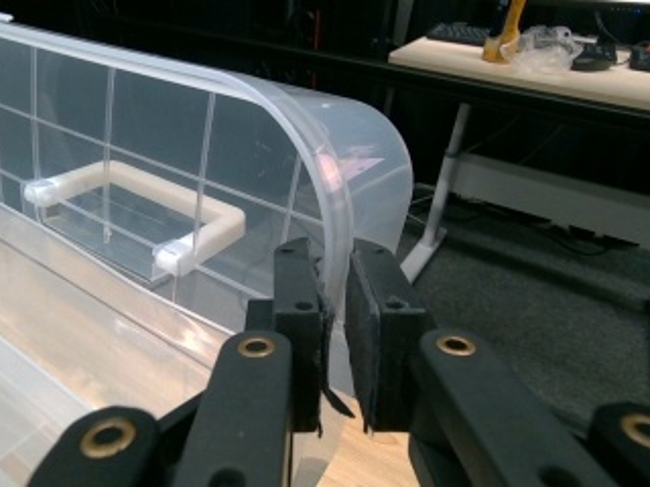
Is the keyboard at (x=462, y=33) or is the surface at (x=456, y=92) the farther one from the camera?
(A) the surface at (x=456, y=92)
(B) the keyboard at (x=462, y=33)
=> (B) the keyboard at (x=462, y=33)
